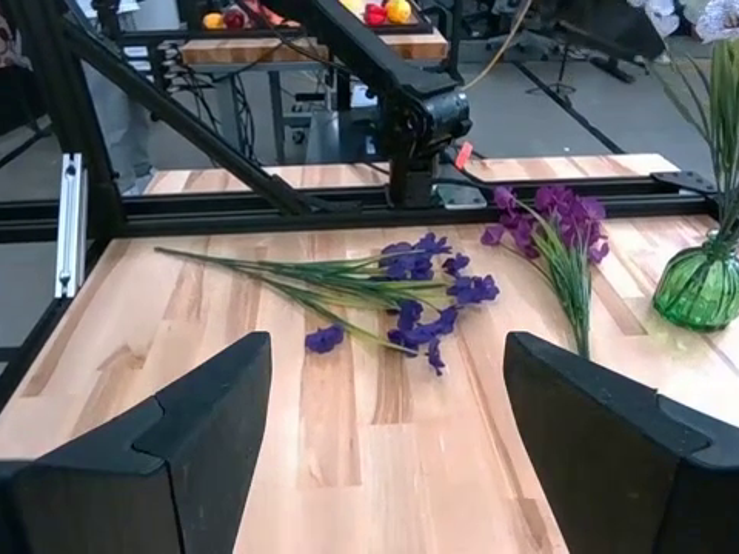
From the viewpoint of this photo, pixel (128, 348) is 43 cm away.
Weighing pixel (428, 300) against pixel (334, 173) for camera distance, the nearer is pixel (428, 300).
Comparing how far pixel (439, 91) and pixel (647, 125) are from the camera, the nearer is pixel (439, 91).
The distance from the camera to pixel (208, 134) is 52 cm.
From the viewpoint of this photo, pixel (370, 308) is 48 cm away.
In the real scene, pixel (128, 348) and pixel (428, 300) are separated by 27 cm, point to point.
